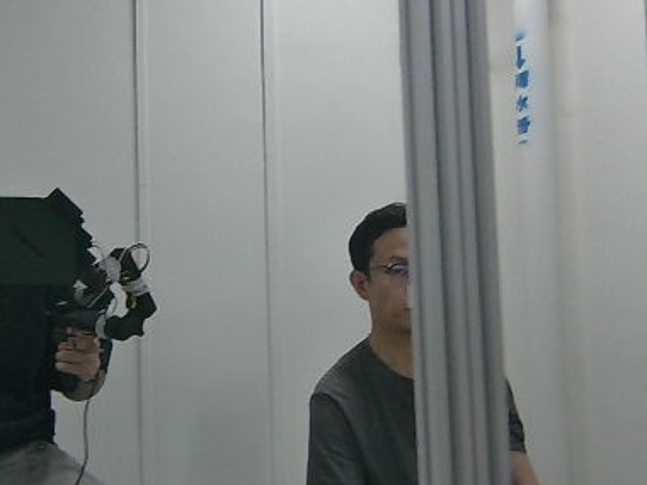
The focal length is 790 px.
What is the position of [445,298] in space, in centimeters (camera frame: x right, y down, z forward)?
(8.8, 4.1, 57.7)

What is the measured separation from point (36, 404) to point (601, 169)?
1.83 m

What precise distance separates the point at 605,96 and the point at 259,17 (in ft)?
3.73

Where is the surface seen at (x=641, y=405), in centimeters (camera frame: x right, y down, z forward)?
(93.6, 48.3, 238.3)

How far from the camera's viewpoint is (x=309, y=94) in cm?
264.2

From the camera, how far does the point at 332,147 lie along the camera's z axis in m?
2.66

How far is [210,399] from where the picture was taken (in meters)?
2.47

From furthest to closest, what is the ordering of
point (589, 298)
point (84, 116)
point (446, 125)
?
point (589, 298) → point (84, 116) → point (446, 125)

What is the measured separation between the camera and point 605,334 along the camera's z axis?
8.200 ft

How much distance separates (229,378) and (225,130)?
796mm

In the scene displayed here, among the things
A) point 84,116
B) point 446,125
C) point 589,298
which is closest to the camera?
point 446,125

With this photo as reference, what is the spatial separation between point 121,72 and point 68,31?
19.8 centimetres

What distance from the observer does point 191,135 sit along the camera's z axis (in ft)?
8.20

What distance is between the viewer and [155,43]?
2474 millimetres

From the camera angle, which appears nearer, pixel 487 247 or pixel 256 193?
pixel 487 247

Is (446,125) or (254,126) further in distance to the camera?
(254,126)

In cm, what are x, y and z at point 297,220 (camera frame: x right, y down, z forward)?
(-8.7, -7.3, 259.9)

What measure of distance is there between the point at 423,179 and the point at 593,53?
7.214 ft

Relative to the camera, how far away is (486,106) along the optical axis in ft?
1.98

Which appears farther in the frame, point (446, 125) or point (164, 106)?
point (164, 106)

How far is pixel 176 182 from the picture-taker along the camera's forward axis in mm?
2471

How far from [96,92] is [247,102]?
1.581ft

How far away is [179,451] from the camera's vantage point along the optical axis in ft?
7.96
